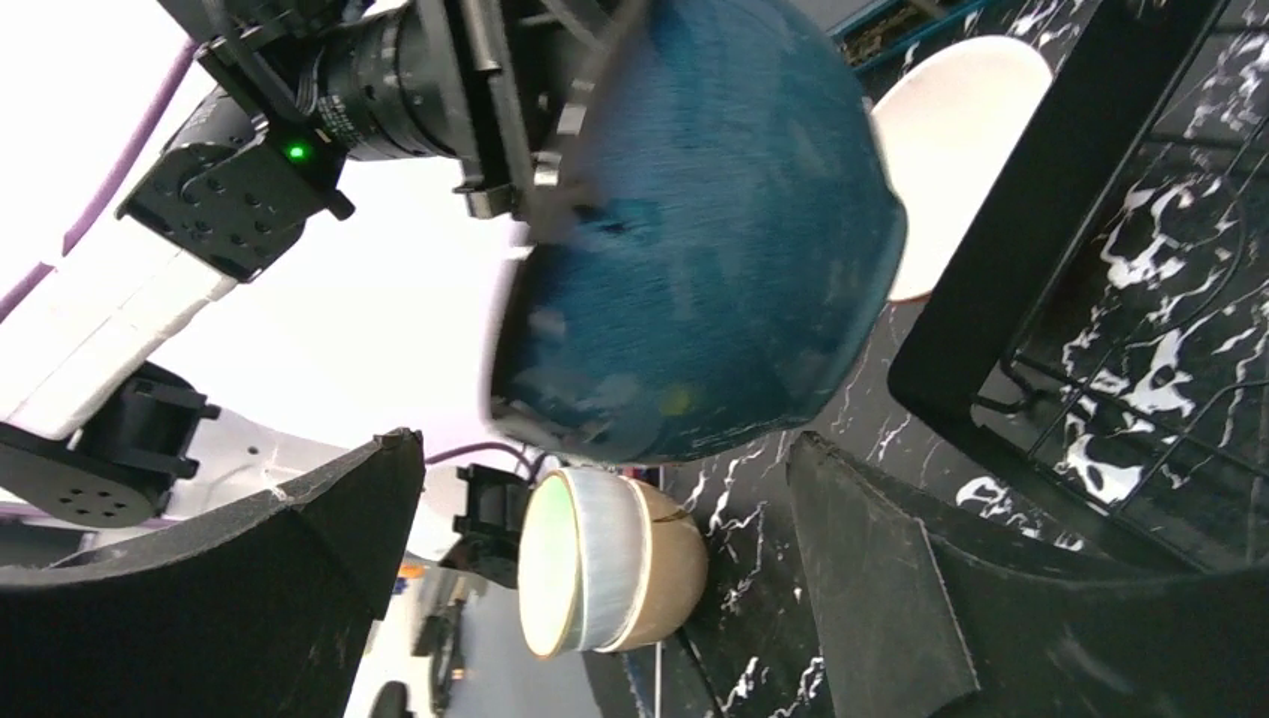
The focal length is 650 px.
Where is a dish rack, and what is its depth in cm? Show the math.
Location: (1081, 367)
Opposite edges: (1078, 41), (1078, 531)
Span in pixels = 531 − 41 = 490 px
Actual span ≈ 17.5 cm
Depth = focal length × actual span ÷ span in pixels = 650 × 17.5 ÷ 490 = 23.2 cm
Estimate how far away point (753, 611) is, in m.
0.396
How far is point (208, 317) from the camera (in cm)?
72.1
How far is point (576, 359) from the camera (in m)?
0.116
